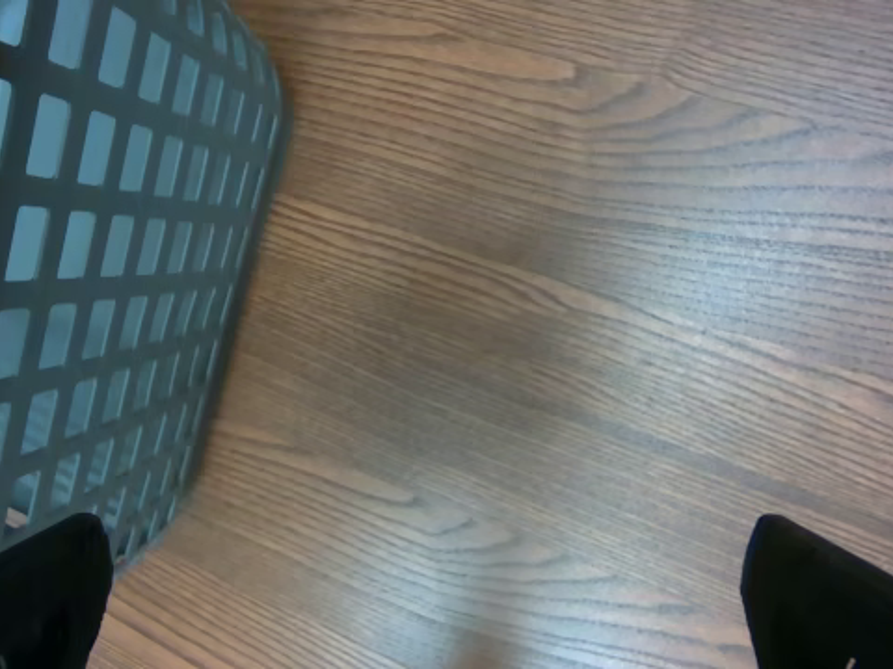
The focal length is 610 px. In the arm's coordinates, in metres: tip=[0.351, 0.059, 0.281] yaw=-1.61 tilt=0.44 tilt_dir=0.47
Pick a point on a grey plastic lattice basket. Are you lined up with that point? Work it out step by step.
Grey plastic lattice basket: pixel (80, 131)
Where the gripper would land: (518, 355)
Gap right in the picture ≈ -0.138 m
Gap up in the picture ≈ 0.094 m
Picture right, in the arm's axes = (cos(yaw), sin(yaw)) = (cos(-1.61), sin(-1.61)) = (-0.039, -0.999)
Picture up, in the arm's axes = (-sin(yaw), cos(yaw)) = (0.999, -0.039)
Move = gap right × picture right + gap up × picture up = -0.138 × (-0.039, -0.999) + 0.094 × (0.999, -0.039) = (0.099, 0.134) m
Goal = tip + move = (0.351, 0.059) + (0.099, 0.134) = (0.450, 0.193) m
Distance to move = √(0.099² + 0.134²) = 0.167 m
Lined up (within 0.02 m)? 0.167 ≥ 0.02, so no
